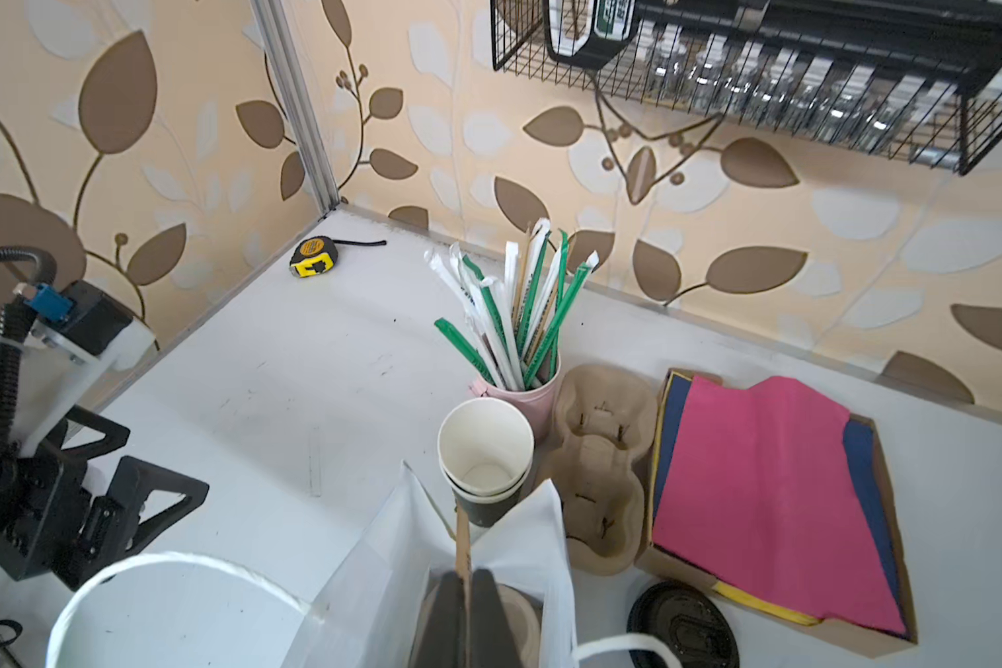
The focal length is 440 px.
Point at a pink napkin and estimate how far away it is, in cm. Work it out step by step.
Location: (763, 516)
Edges: (772, 603), (826, 397)
Span in the image = sqrt((826 - 772)**2 + (603 - 397)**2) = 213 px
True span ~ 20.5 cm
Distance = focal length * true span / span in the image = 440 * 20.5 / 213 = 42.3 cm
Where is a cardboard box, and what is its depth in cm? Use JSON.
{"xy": [864, 641], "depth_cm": 37.0}
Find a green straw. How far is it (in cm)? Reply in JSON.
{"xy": [480, 365], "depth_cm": 47.3}
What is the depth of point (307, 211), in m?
0.921
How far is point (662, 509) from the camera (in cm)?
43.4
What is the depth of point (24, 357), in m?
0.256
